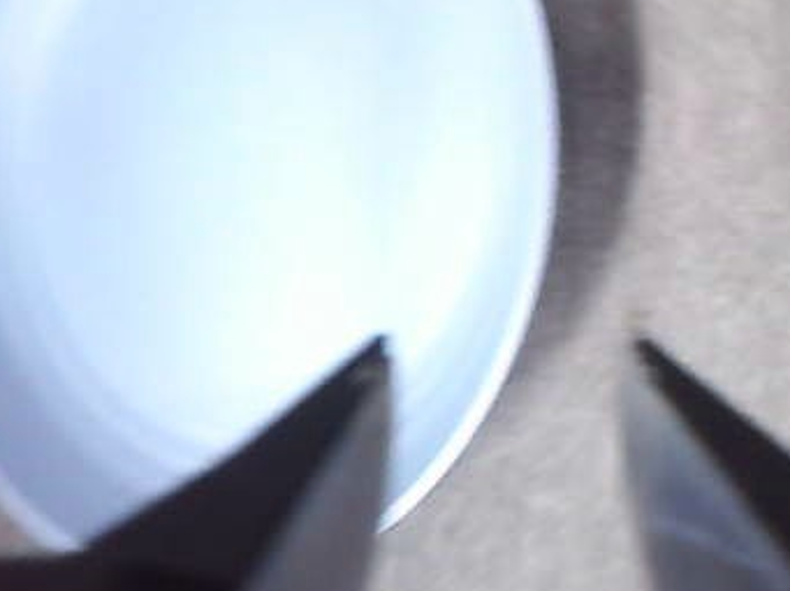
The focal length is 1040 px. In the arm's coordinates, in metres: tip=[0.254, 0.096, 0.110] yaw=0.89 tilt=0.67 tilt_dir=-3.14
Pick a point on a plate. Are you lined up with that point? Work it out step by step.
Plate: pixel (191, 142)
Going straight down, the gripper lands at: (731, 366)
Gap right in the image ≈ -0.136 m
Gap up in the image ≈ 0.052 m
Image right, in the arm's axes = (cos(yaw), sin(yaw)) = (cos(0.89), sin(0.89)) = (0.629, 0.777)
Image up, in the arm's axes = (-sin(yaw), cos(yaw)) = (-0.777, 0.629)
Move = gap right * image right + gap up * image up = -0.136 * (0.629, 0.777) + 0.052 * (-0.777, 0.629) = (-0.126, -0.073) m
Goal = tip + move = (0.254, 0.096) + (-0.126, -0.073) = (0.128, 0.023) m
Length of the move = sqrt((-0.126)^2 + (-0.073)^2) = 0.146 m
Lined up (within 0.02 m)? 0.146 >= 0.02, so no
